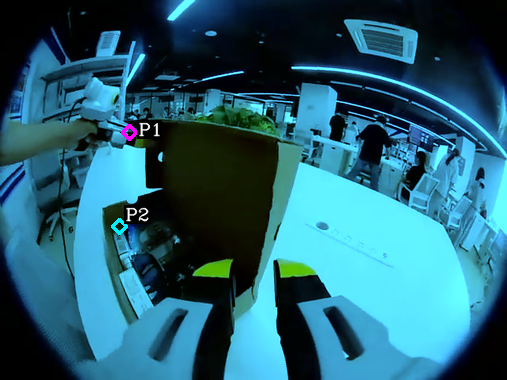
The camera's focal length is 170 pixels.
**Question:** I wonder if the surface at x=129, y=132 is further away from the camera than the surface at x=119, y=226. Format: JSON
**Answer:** {"estimate": false}

